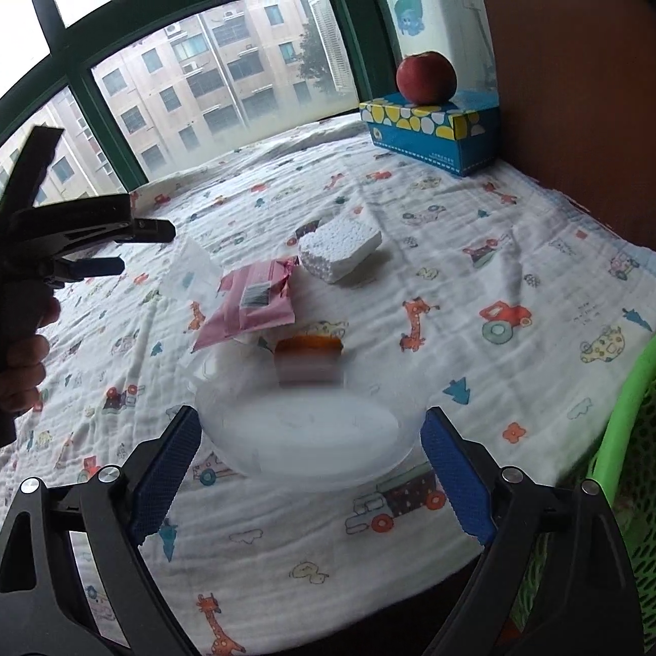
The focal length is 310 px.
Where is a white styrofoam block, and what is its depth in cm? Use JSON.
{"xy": [337, 247], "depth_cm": 26.7}
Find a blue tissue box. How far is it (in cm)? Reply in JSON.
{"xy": [455, 135], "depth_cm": 28.9}
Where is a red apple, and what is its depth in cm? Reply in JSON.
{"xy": [424, 78], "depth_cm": 29.0}
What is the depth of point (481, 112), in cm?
27.3
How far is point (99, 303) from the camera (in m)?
0.416
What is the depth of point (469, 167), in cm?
32.7
